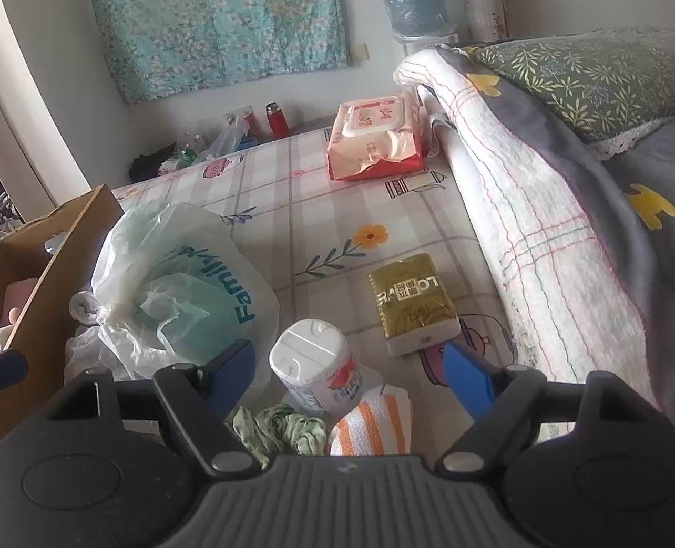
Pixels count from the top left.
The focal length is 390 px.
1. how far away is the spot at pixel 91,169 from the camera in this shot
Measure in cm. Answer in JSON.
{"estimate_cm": 159.8}
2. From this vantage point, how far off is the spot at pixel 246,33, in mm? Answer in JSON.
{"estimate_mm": 1701}
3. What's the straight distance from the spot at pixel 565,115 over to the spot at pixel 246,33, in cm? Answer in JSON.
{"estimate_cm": 184.1}
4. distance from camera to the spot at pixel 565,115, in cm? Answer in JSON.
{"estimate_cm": 36.7}
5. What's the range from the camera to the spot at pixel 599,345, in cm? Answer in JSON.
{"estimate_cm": 19.4}
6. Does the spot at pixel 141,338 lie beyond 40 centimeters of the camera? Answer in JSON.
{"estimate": false}
